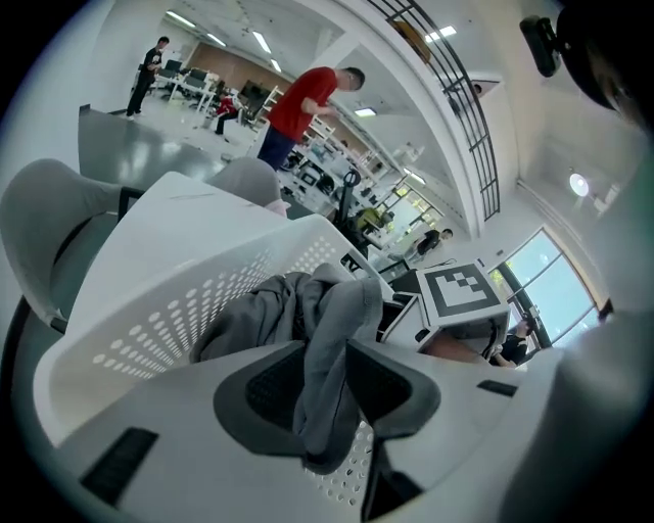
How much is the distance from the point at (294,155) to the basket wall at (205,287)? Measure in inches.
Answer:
109.9
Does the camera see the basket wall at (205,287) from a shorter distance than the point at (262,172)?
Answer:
yes
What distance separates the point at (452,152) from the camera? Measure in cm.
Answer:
192.6
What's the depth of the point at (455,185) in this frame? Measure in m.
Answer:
2.487
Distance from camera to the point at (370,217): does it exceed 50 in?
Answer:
yes
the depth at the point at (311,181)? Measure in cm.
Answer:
233.0
